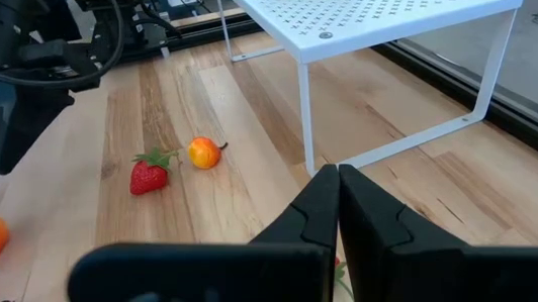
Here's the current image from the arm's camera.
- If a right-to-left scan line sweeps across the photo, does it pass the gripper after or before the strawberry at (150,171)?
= before
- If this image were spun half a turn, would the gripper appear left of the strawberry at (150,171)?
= yes
